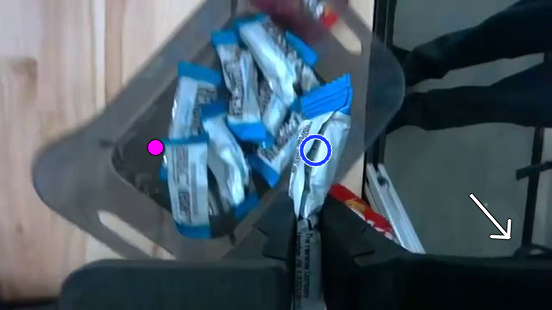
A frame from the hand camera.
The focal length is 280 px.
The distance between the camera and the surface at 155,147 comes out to 9.0 inches.
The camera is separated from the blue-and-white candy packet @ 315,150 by 3.4 inches.
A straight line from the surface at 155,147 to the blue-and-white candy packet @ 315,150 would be 7.1 inches long.
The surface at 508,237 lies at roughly 58.0 inches from the camera.
